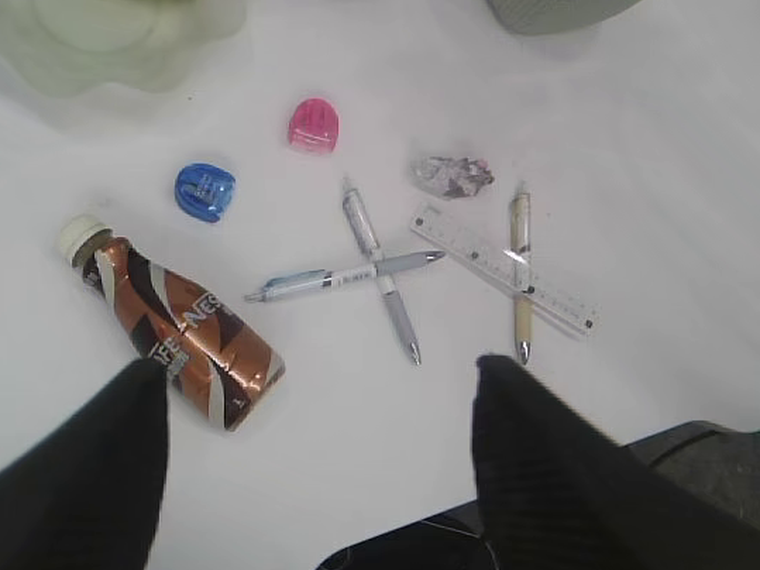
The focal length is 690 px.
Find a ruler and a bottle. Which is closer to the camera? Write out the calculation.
Ruler: pixel (492, 261), depth: about 54.4 cm
Bottle: pixel (219, 363), depth: about 41.1 cm
Depths: 41.1 < 54.4
Closer to the camera: bottle
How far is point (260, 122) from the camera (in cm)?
53.4
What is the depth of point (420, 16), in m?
0.60
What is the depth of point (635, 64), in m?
0.65
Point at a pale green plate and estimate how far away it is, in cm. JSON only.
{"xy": [75, 28], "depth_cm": 51.5}
